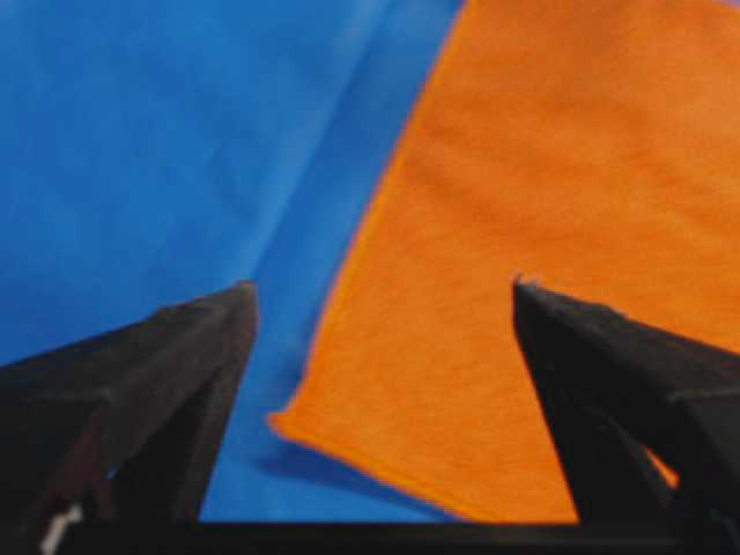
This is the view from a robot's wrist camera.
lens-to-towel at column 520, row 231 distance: 11.9 inches
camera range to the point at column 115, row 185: 12.0 inches
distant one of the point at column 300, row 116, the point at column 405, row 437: the point at column 300, row 116
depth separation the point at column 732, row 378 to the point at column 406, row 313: 7.8 inches
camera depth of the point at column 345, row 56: 13.4 inches
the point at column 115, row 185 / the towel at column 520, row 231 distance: 6.6 inches
